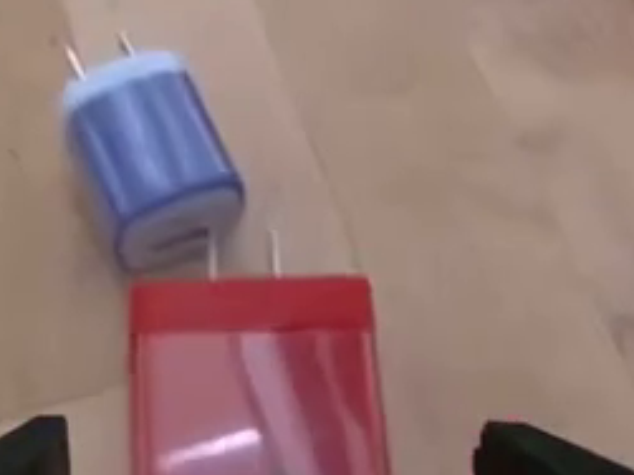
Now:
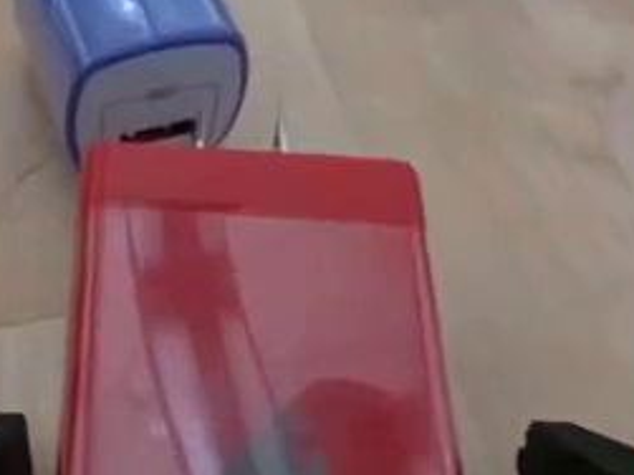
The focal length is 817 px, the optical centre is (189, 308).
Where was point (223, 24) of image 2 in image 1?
[226, 169]
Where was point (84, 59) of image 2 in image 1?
[124, 211]
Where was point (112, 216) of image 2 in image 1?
[153, 341]
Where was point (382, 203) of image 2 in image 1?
[343, 312]
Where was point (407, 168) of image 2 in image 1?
[363, 281]
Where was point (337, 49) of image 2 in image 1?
[322, 133]
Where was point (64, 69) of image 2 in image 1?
[109, 213]
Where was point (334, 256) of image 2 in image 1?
[309, 359]
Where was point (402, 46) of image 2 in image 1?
[376, 124]
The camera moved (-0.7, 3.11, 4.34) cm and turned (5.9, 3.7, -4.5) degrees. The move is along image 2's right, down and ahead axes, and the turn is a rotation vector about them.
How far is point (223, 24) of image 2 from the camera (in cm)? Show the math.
Match in image 1: (226, 169)
Lens distortion: small
With the camera's turn undone = (226, 169) rotated by (-5.9, -3.7, 4.5) degrees = (180, 256)
Disparity in y = 256 − 24 = 232 px
Pixels from centre = 256 − 308 = -52 px
Depth = (focal length × move down − pixels from centre × move ahead) / disparity = (817 × 3.11 − (-52) × 4.34) / 232 = (2540.87 − (-225.68)) / 232 = 2766.55 / 232 = 11.9 cm
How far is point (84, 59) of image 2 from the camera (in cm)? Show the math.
Match in image 1: (124, 211)
Lens distortion: small
With the camera's turn undone = (124, 211) rotated by (-5.9, -3.7, 4.5) degrees = (76, 288)
Disparity in y = 288 − 59 = 229 px
Pixels from centre = 288 − 308 = -20 px
Depth = (focal length × move down − pixels from centre × move ahead) / disparity = (817 × 3.11 − (-20) × 4.34) / 229 = (2540.87 − (-86.8)) / 229 = 2627.67 / 229 = 11.5 cm
